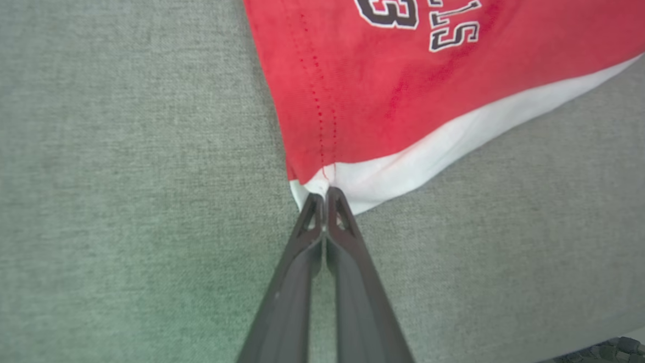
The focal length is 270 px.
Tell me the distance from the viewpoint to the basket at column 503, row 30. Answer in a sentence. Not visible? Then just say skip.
skip
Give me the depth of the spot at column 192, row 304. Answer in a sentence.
The depth is 89 millimetres.
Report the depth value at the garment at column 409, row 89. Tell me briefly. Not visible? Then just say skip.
115 millimetres or so.
